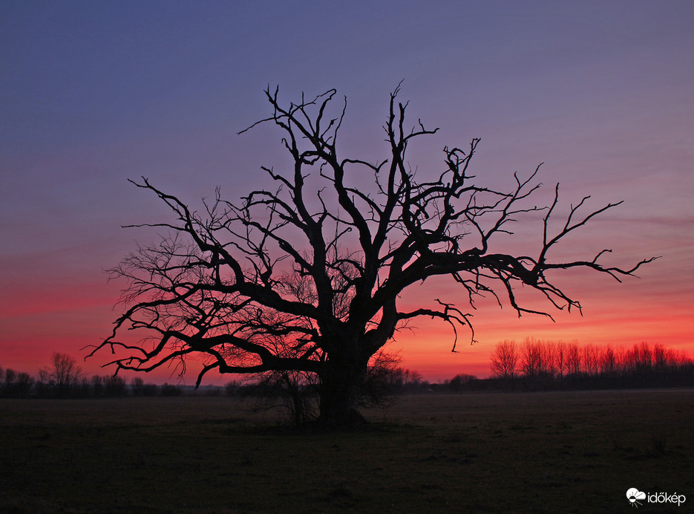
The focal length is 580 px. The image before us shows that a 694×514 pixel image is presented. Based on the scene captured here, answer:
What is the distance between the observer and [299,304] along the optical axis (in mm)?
19141

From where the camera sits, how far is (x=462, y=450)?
45.8 feet

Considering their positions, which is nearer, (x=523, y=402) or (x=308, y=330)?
(x=308, y=330)

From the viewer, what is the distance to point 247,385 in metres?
21.0

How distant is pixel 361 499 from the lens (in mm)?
9164

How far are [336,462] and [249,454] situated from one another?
2.56m

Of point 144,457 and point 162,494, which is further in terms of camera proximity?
point 144,457

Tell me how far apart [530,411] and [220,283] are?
898 inches

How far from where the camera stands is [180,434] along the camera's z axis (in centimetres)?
1941

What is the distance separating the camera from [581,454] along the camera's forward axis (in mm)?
12570

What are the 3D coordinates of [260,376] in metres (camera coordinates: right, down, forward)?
(-3.12, 4.31, 20.94)

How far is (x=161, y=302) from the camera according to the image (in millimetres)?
19203

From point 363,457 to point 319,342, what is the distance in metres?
6.70

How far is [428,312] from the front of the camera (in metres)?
20.4

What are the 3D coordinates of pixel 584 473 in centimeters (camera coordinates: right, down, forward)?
(433, 394, 1054)

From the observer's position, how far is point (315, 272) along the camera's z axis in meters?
20.7

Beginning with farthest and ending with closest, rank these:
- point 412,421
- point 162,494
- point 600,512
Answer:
point 412,421 → point 162,494 → point 600,512

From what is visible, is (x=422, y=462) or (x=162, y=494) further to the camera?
(x=422, y=462)

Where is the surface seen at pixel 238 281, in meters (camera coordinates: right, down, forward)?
(-3.54, 0.79, 18.91)

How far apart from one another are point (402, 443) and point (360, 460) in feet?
11.3

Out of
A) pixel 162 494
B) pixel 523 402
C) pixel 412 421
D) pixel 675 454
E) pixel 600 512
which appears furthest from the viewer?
pixel 523 402

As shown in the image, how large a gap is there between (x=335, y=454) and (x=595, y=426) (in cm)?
1011

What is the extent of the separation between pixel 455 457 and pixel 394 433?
641 cm
